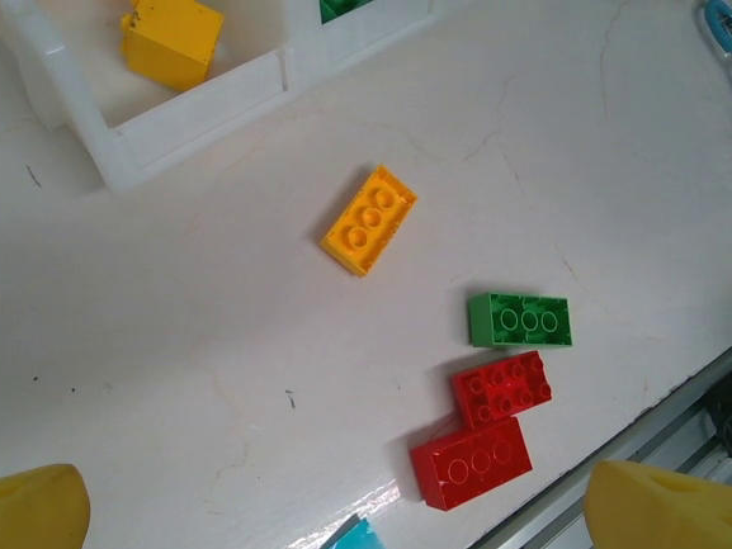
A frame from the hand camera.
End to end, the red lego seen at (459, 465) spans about 2.6 inches.
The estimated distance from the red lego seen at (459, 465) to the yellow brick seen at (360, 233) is 5.5 inches.
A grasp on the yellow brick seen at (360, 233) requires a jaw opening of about 1.2 inches.
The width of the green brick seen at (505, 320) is 1.2 inches.
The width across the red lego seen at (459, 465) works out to 1.4 inches.
